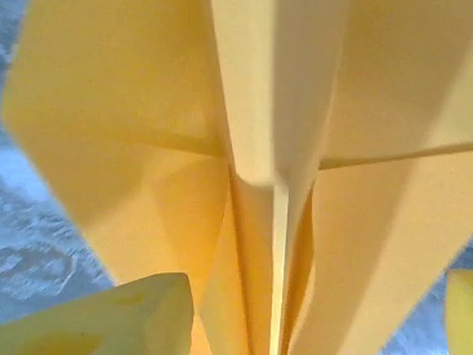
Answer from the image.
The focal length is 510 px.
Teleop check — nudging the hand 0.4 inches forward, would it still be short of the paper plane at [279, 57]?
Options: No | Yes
Yes
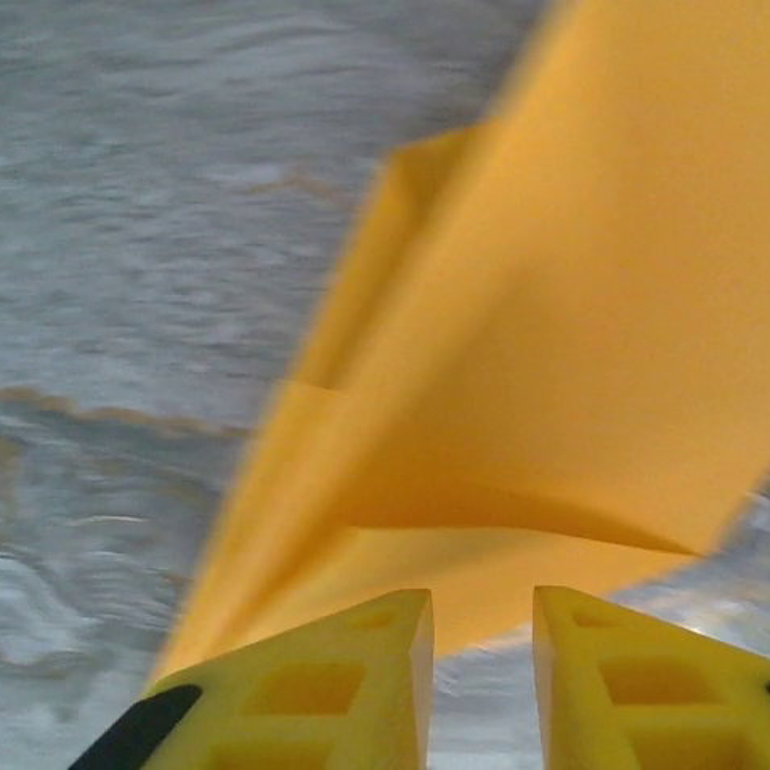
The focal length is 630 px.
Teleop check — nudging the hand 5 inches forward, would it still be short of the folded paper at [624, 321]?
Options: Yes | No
No
